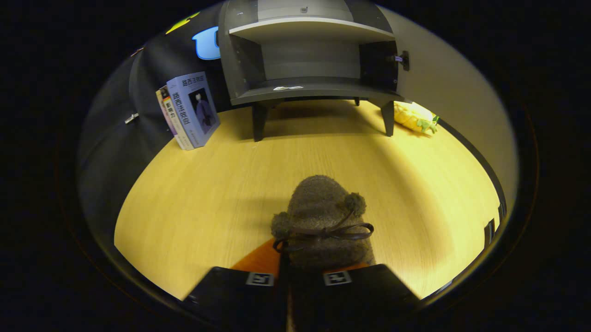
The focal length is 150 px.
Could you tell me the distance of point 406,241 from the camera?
14.8 centimetres

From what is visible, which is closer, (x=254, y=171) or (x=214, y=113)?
(x=254, y=171)

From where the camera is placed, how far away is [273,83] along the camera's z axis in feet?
1.183

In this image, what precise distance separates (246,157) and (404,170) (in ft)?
1.078

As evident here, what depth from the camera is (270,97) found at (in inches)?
10.19

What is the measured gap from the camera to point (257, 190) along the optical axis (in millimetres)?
242

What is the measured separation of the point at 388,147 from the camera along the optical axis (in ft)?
0.994

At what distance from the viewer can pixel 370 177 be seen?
242 mm

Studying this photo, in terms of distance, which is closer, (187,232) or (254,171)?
(187,232)

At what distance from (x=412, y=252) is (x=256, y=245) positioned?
21.6cm

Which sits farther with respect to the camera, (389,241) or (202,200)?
(202,200)

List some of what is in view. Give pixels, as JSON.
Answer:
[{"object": "fuzzy brown slipper", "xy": [323, 221]}]

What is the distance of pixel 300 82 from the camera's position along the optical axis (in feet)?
1.071

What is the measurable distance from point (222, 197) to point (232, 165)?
0.293 ft

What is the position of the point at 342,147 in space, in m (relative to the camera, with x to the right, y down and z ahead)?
(0.094, -0.061, 0.311)

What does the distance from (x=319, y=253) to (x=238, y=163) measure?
272mm

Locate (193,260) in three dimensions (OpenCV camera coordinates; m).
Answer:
(-0.156, 0.152, 0.144)

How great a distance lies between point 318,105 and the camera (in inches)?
20.38
